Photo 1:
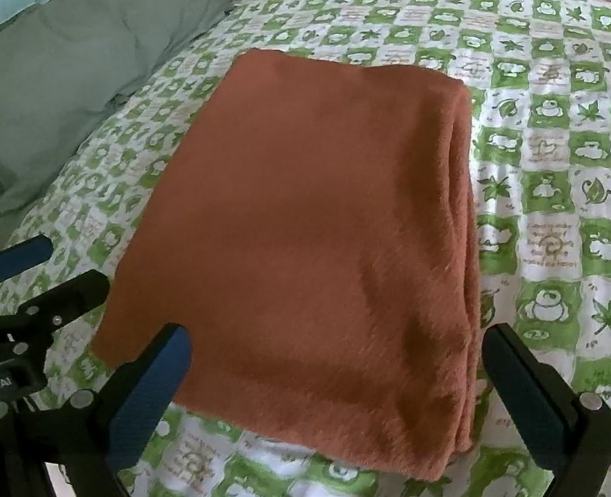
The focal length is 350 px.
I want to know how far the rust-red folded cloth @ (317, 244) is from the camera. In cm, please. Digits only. 18.8
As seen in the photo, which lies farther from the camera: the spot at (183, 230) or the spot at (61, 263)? spot at (61, 263)
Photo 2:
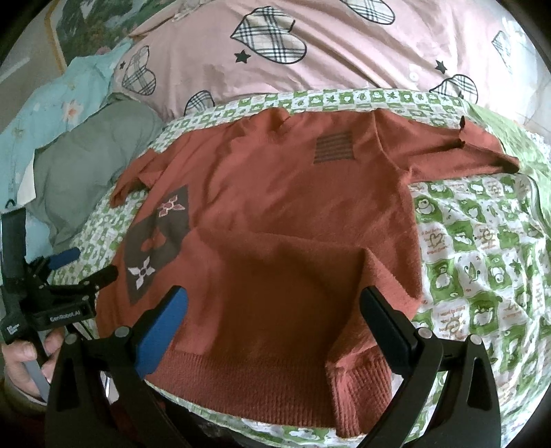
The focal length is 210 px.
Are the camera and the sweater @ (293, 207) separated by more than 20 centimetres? yes
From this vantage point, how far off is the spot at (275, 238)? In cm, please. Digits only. 22.9
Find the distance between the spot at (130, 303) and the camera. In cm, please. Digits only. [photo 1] 21.5
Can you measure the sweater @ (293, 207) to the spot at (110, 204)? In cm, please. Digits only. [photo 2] 48.9
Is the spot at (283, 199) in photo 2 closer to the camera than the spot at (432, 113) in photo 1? no
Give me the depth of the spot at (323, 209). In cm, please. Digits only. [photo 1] 19.9
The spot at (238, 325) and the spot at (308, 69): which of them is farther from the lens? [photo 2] spot at (308, 69)
